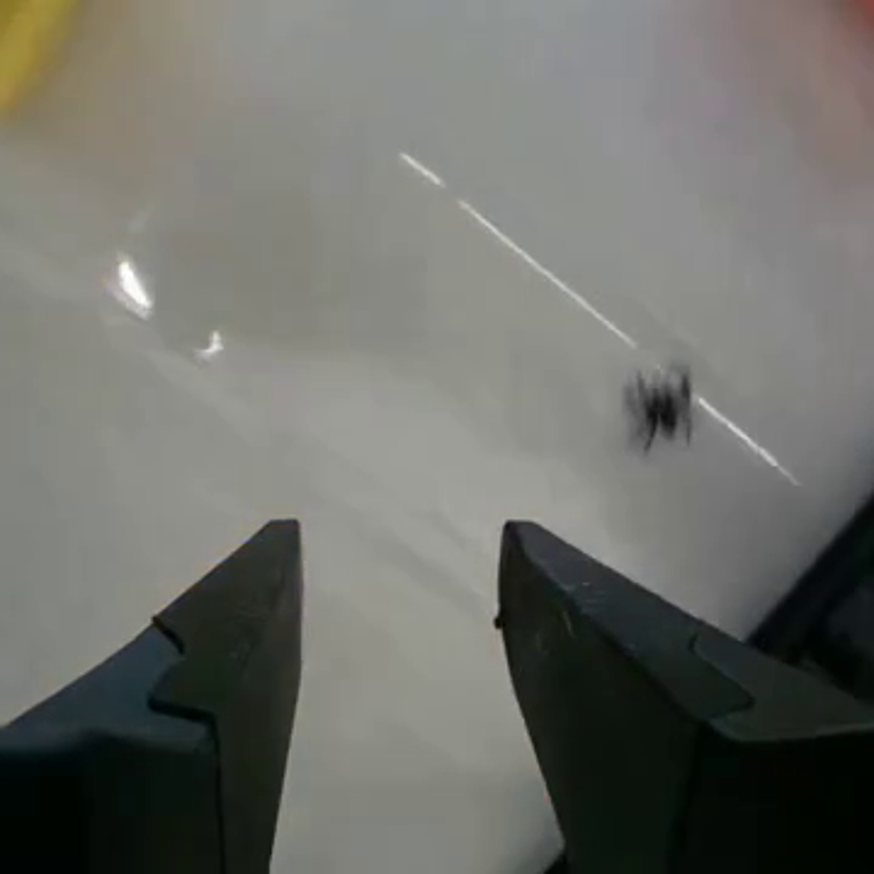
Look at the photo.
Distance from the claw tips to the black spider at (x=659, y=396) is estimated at 23 cm.
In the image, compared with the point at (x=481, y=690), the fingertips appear higher.
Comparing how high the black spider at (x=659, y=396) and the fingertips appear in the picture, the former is higher.
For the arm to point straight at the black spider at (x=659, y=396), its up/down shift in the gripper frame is 4 cm down.
